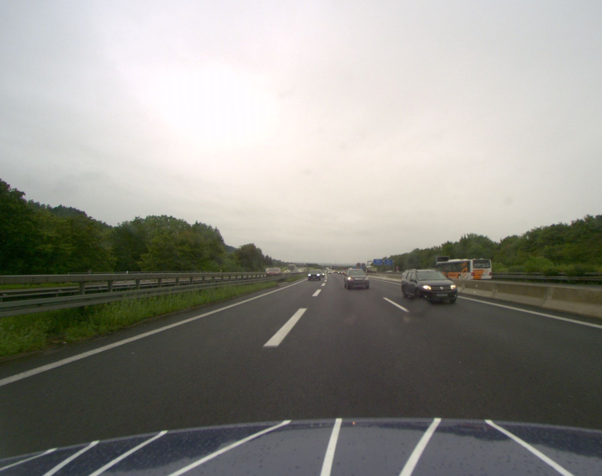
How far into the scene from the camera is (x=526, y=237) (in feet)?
229

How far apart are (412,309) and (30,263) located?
35477 millimetres

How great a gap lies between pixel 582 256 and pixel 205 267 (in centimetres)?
7082

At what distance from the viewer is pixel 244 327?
898 cm

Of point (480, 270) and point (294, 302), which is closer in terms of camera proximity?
point (294, 302)

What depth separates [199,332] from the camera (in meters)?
8.62

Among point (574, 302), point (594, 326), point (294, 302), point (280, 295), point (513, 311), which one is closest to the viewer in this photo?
point (594, 326)

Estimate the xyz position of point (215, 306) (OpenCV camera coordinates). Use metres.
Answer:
(-4.18, 3.50, 15.11)

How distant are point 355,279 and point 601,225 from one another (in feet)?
196

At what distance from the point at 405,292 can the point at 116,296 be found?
40.5 feet

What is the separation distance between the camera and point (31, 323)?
8.18m

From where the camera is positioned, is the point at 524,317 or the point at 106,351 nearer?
the point at 106,351

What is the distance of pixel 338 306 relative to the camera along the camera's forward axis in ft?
42.6

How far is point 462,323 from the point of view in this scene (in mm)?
7953

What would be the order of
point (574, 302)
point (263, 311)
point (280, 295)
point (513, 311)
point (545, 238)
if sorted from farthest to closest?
point (545, 238)
point (280, 295)
point (263, 311)
point (513, 311)
point (574, 302)

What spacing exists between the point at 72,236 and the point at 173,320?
30.0 m

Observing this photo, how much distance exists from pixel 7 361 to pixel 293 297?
1280 cm

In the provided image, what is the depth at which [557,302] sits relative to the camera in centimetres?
872

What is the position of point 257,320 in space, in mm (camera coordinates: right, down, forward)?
(-1411, 2862, 9986)

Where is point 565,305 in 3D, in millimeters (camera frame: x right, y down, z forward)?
(8691, 2169, 8306)

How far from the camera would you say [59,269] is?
106ft

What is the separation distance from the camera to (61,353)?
7.16m

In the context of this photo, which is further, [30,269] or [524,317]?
[30,269]
